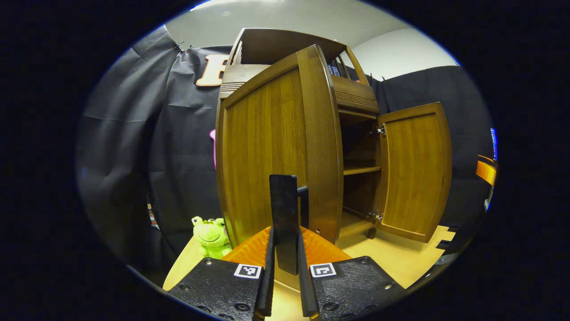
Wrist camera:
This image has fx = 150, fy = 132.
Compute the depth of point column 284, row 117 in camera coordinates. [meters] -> 0.168 m.
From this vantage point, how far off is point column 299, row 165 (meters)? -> 0.155 m.
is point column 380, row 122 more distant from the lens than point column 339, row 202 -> Yes.
